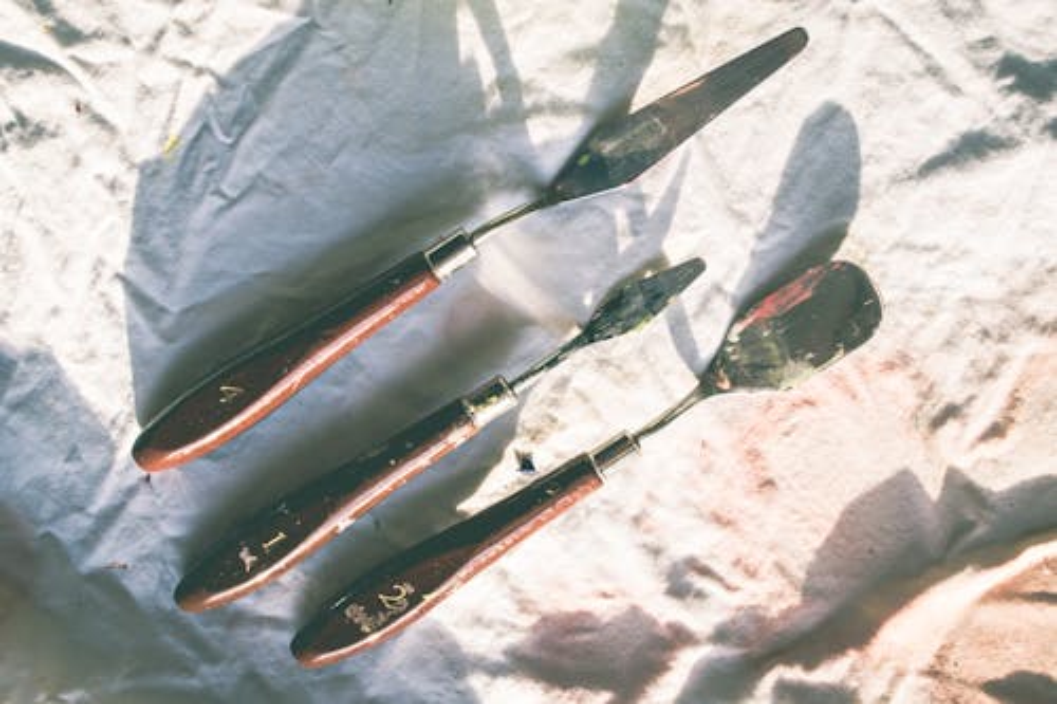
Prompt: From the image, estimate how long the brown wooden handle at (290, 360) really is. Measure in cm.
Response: 11.4 centimeters

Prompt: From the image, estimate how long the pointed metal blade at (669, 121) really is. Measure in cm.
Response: 9.4 centimeters

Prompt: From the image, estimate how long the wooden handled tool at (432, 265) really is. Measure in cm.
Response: 22.9 centimeters

